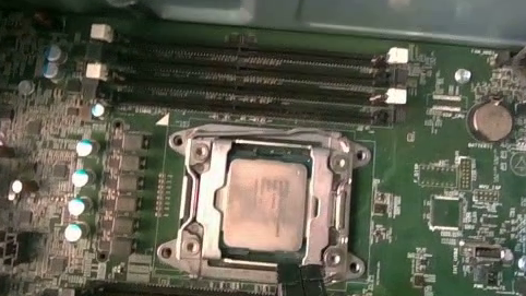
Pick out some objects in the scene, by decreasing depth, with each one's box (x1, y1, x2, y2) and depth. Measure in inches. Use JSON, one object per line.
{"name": "black RAM slot", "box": [108, 35, 385, 64], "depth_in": 8.9}
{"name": "cylindrical capacitor", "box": [45, 44, 67, 63], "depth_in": 8.6}
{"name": "cylindrical capacitor", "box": [43, 62, 61, 82], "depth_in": 8.5}
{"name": "cylindrical capacitor", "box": [75, 139, 97, 157], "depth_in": 8.3}
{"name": "cylindrical capacitor", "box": [71, 169, 95, 188], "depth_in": 8.2}
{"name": "cylindrical capacitor", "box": [68, 197, 89, 216], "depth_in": 8.2}
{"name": "cylindrical capacitor", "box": [64, 222, 88, 244], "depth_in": 8.1}
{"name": "cylindrical capacitor", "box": [11, 179, 39, 194], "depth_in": 8.1}

